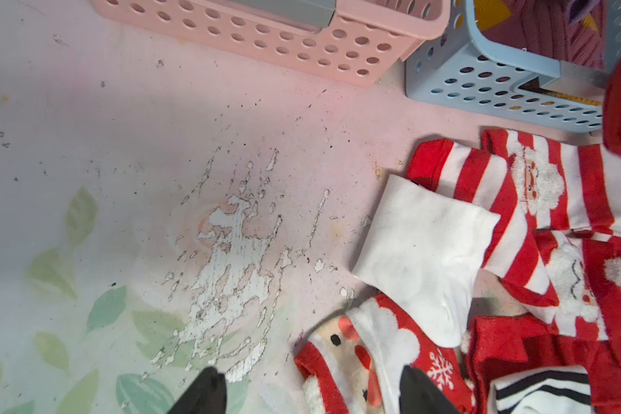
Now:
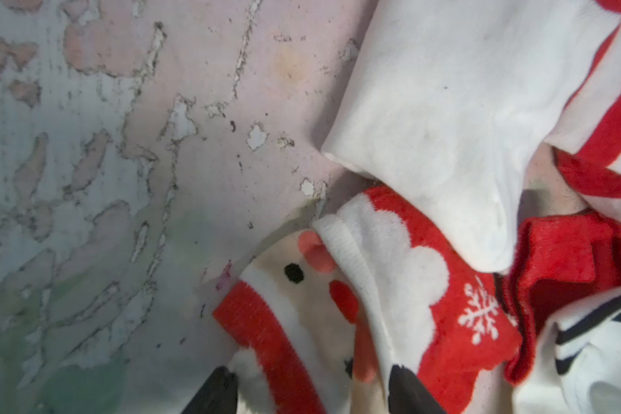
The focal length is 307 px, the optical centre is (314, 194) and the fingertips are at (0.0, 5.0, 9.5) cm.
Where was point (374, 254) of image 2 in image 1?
[379, 331]
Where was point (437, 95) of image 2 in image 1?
[410, 249]
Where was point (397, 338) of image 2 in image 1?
[392, 380]
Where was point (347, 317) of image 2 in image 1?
[364, 366]
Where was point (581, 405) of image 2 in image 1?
out of view
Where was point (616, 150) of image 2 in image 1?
[526, 277]
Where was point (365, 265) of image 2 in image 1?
[374, 337]
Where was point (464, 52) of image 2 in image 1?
[423, 228]
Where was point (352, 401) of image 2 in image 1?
out of view
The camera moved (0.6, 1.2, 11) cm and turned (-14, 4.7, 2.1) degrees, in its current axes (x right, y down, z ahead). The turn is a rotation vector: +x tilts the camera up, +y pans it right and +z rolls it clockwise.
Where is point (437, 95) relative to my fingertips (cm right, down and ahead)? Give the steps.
Same point in image 1: (410, 249)
Lens distortion: small, but non-square pixels can throw off triangulation
Estimated depth ≈ 10.3 cm
Right of the camera ≈ 4.1 cm
Down from the camera ≈ -3.1 cm
Offset = (right, down, depth) - fingertips = (4.1, -3.1, 10.3) - (0.0, 5.0, 9.5) = (4.1, -8.1, 0.8) cm
Between the fingers? no
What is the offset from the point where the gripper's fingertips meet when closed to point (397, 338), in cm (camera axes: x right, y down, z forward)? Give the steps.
Same point in image 1: (392, 380)
Lens distortion: small, but non-square pixels can throw off triangulation
Estimated depth ≈ 10.0 cm
Right of the camera ≈ 2.7 cm
Down from the camera ≈ 4.3 cm
Offset = (right, down, depth) - fingertips = (2.7, 4.3, 10.0) - (0.0, 5.0, 9.5) = (2.7, -0.7, 0.5) cm
Between the fingers? maybe
